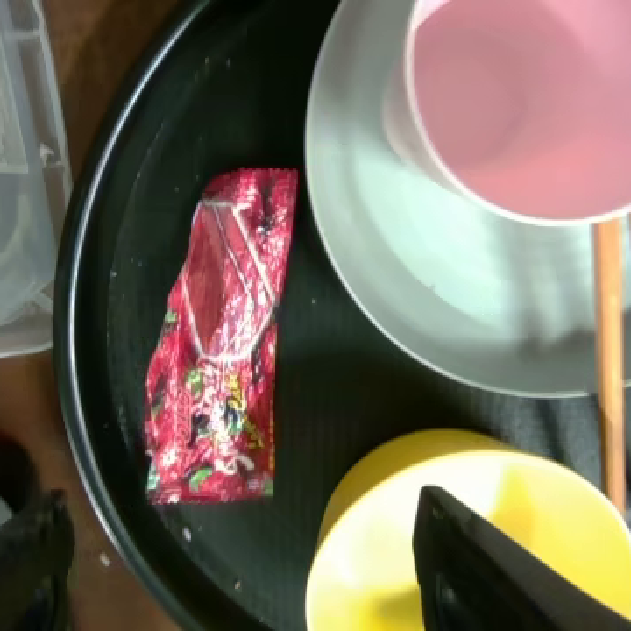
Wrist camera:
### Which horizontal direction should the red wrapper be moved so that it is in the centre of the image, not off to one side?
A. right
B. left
A

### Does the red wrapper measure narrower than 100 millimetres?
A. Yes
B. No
A

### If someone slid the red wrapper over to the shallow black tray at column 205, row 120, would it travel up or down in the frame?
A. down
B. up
B

